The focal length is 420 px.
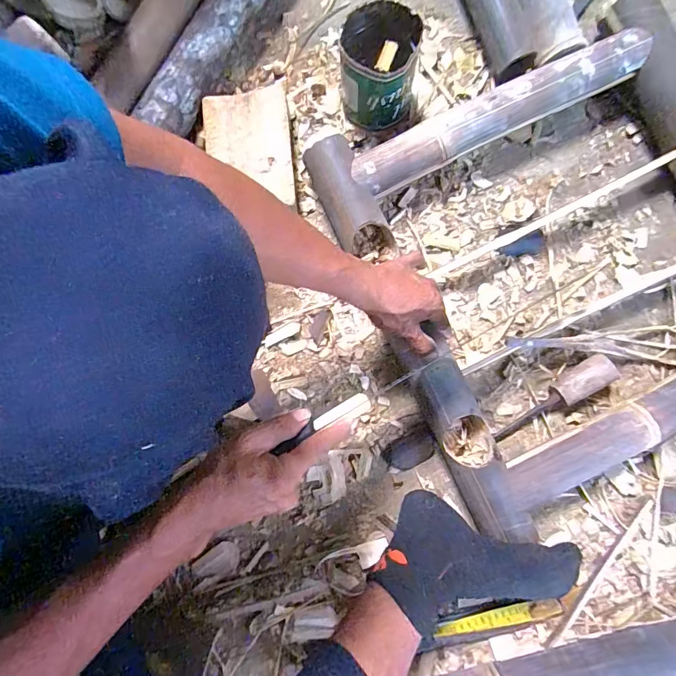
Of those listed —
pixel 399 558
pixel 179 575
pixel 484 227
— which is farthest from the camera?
pixel 484 227

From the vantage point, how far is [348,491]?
565 millimetres

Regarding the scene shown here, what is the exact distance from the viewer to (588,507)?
0.569 meters

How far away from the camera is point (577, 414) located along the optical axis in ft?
1.895

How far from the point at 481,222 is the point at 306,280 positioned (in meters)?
0.335

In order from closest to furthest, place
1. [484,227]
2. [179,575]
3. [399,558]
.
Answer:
[399,558] < [179,575] < [484,227]

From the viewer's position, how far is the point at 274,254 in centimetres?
35.4

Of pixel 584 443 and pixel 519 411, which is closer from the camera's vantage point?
pixel 584 443

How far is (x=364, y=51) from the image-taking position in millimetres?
541

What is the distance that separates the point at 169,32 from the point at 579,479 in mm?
788

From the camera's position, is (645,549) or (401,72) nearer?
(401,72)

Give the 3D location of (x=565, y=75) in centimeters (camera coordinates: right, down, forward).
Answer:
(28.8, -33.2, 53.0)

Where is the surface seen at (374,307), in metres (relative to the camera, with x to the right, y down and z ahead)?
(0.038, -0.031, 0.436)

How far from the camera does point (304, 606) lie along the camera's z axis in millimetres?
539

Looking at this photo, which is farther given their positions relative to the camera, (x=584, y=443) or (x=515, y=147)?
(x=515, y=147)

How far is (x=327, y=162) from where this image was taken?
544 mm

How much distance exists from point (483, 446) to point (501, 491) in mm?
64

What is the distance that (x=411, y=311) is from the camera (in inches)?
17.83

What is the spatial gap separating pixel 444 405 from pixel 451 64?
494 millimetres

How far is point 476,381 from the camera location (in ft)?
1.908

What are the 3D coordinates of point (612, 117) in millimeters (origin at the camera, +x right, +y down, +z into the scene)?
(398, -320, 608)

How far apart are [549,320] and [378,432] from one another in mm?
283

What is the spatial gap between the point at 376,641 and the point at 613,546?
35.7 cm
